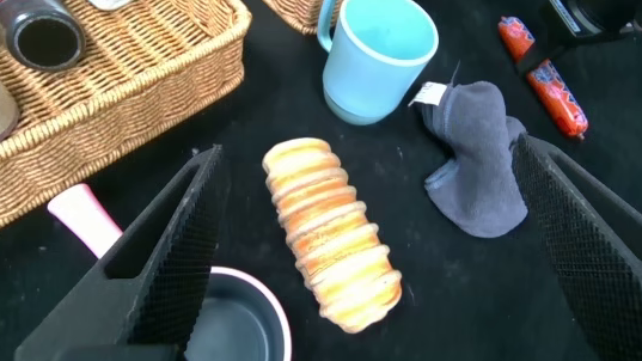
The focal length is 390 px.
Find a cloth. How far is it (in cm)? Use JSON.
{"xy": [472, 189], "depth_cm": 32.9}
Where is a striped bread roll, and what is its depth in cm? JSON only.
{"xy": [350, 275], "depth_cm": 25.4}
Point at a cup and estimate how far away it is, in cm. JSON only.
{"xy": [364, 81], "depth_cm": 30.6}
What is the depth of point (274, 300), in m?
0.22
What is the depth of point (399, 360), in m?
0.27
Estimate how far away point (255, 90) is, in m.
0.35
